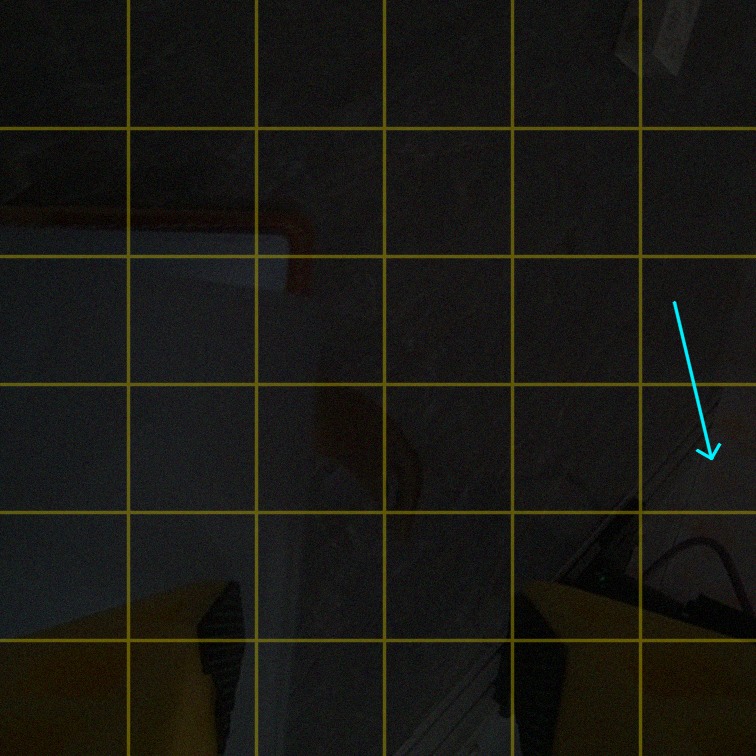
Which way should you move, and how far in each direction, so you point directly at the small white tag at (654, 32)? Shift it 97 mm to the right and 88 mm up.
